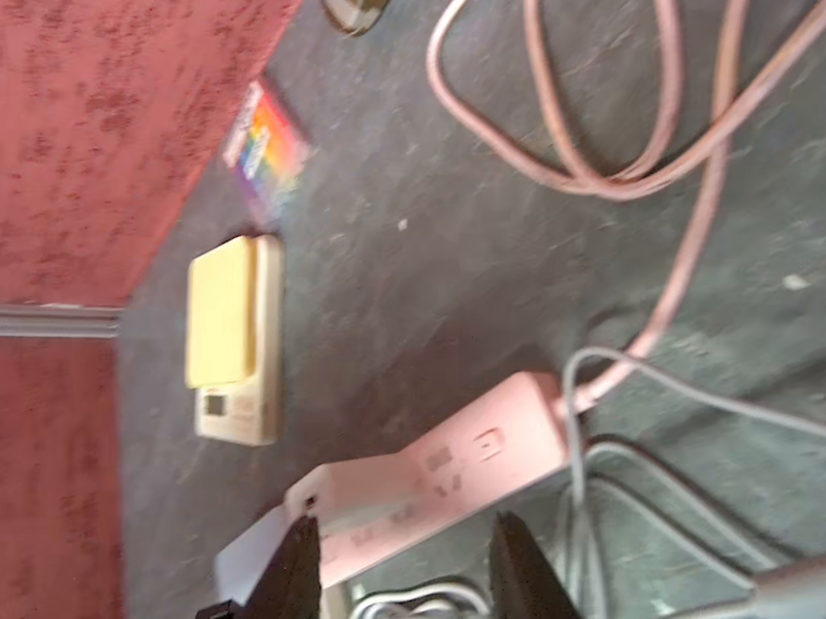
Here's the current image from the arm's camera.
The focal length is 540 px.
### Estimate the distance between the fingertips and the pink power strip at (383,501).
21.1 cm.

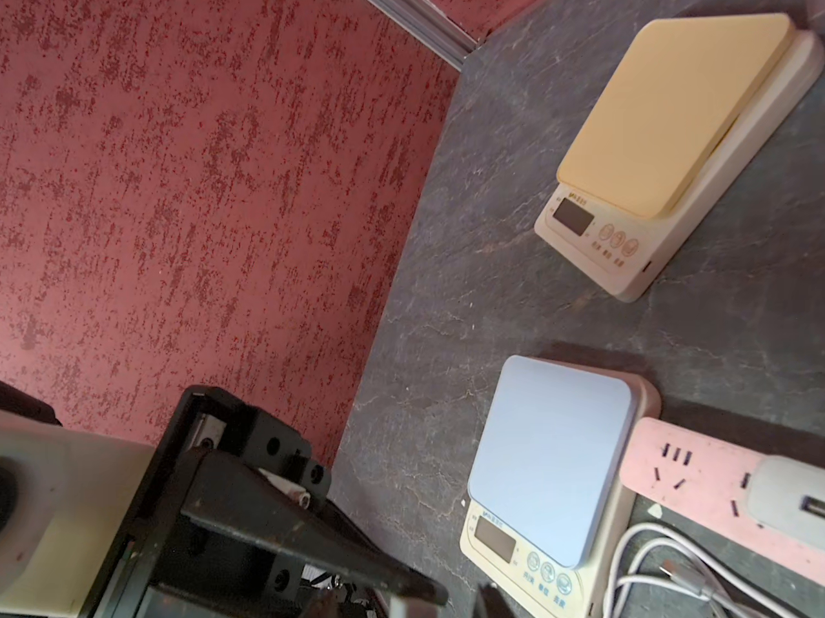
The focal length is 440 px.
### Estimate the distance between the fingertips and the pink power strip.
22.5 cm.

